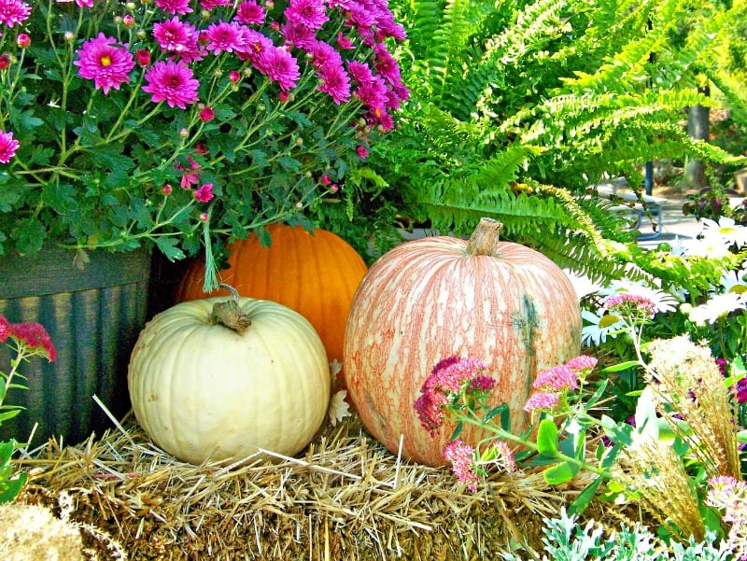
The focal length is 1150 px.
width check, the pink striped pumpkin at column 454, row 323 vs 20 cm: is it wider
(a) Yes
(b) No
(a)
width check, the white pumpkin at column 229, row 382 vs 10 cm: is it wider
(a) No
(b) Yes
(b)
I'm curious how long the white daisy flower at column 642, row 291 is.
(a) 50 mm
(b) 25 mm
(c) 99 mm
(c)
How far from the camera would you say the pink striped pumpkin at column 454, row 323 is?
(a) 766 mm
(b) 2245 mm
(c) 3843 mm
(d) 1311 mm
(d)
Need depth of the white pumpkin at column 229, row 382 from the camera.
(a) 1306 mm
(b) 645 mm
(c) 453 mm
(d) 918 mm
(a)
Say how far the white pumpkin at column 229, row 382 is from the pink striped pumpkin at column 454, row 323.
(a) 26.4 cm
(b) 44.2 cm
(a)
